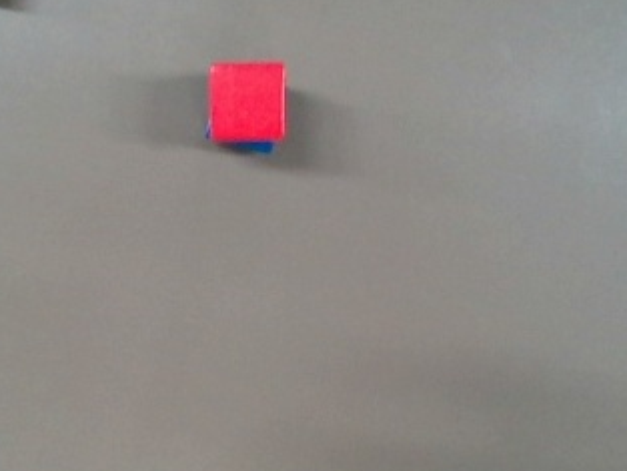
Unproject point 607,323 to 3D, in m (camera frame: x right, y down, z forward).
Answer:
(0.240, 0.074, 0.664)

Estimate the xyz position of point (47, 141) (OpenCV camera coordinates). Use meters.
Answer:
(-0.212, -0.075, 0.601)

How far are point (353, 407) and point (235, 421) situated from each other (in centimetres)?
10.1

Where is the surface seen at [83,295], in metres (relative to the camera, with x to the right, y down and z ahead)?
(-0.190, 0.049, 0.622)

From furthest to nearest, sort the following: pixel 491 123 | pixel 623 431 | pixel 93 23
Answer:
pixel 623 431, pixel 491 123, pixel 93 23

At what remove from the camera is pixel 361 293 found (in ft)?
2.108

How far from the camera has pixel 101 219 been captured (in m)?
0.614

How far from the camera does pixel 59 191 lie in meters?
0.607

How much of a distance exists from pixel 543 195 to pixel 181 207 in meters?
0.289

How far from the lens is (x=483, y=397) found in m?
0.666

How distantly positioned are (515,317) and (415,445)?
0.137 m

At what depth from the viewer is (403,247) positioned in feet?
2.100

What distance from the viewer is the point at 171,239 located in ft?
2.039

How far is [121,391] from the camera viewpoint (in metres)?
0.637

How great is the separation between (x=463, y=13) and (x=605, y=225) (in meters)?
0.204

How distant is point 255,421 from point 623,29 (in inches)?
16.72

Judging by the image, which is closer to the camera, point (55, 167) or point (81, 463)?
point (55, 167)

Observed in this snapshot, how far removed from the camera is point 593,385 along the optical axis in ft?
2.205

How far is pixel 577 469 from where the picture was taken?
683 mm

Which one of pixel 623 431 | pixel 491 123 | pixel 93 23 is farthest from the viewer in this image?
pixel 623 431

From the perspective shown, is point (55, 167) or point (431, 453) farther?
point (431, 453)

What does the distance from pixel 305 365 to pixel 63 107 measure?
0.942ft

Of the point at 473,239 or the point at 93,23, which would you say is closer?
the point at 93,23
